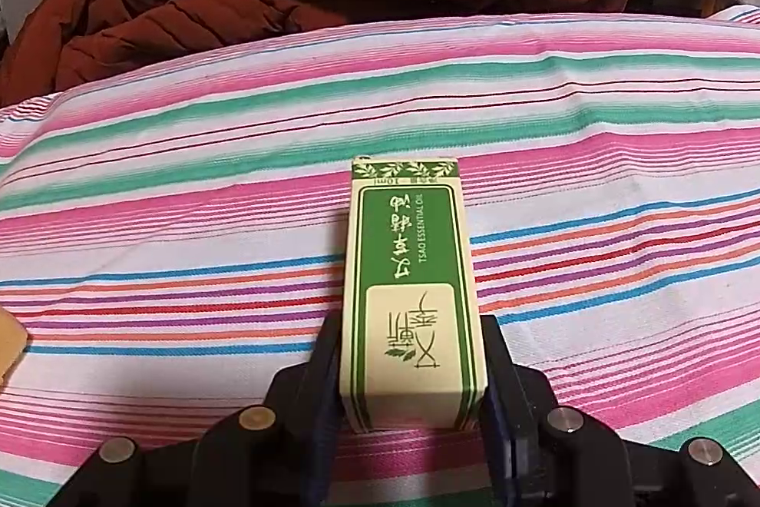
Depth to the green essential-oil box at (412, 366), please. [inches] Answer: Close to 3.7 in.
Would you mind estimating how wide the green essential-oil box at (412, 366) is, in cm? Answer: The green essential-oil box at (412, 366): about 2.9 cm.
